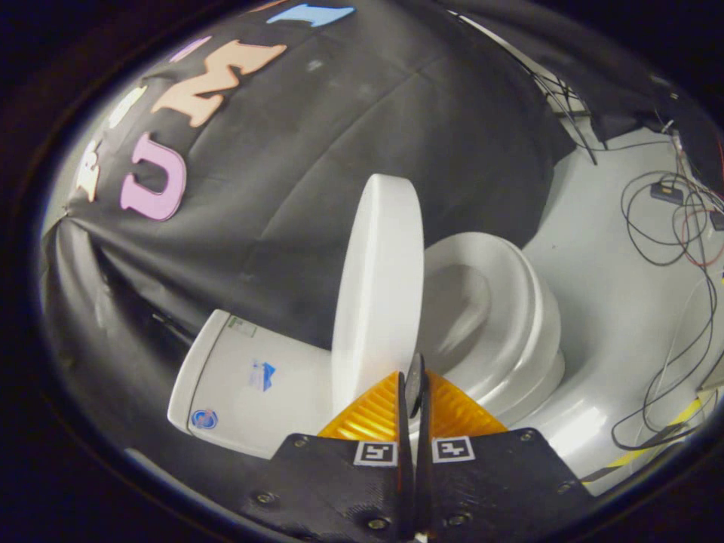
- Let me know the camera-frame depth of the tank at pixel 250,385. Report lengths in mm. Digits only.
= 383
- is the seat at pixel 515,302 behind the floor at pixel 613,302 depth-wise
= No
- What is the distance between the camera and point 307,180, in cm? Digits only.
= 59.9
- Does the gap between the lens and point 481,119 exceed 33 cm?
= Yes
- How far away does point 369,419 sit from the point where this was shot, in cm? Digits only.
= 8.9
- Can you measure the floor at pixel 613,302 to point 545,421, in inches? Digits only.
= 14.7
